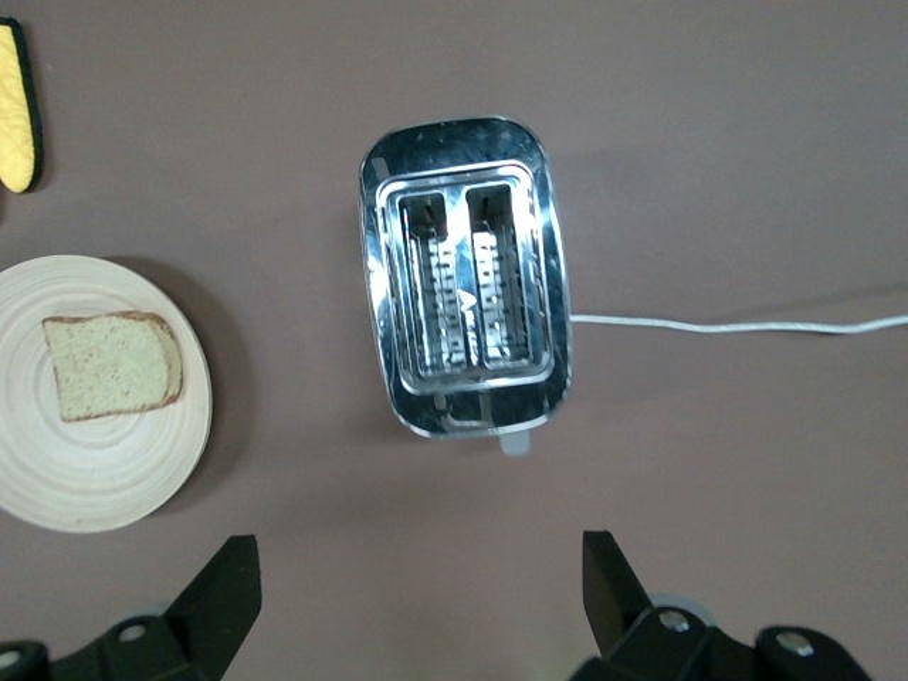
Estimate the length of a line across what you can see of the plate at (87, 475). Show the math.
Physical span ≈ 29.6 cm
Edge pixels: (105, 261), (105, 529)
Apparent span = 529 − 261 = 268 px
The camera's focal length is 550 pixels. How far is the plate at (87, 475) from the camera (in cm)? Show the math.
Depth = focal length × physical span ÷ apparent span = 550 × 29.6 ÷ 268 = 60.7 cm
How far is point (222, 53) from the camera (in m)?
0.60
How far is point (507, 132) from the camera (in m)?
0.42
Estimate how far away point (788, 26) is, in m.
0.58
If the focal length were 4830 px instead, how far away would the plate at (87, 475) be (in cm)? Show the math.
Depth = focal length × physical span ÷ apparent span = 4830 × 29.6 ÷ 268 = 533.5 cm
